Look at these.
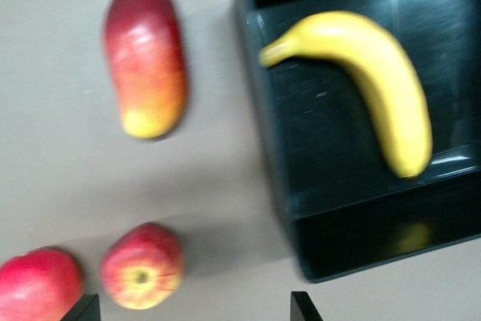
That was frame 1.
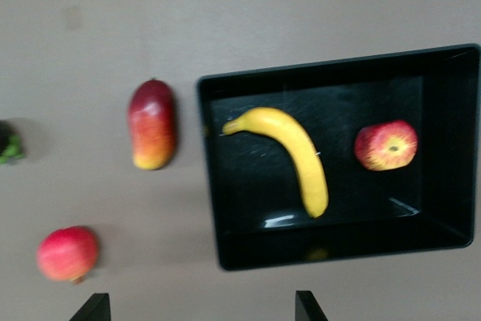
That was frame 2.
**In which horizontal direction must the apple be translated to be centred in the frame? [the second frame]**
left

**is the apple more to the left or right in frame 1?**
left

